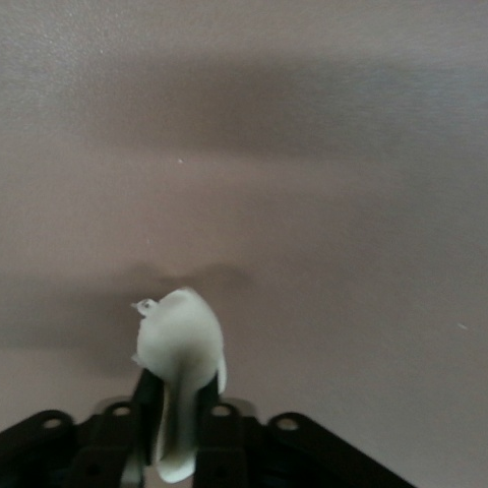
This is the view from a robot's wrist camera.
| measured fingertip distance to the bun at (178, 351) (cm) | 4 |
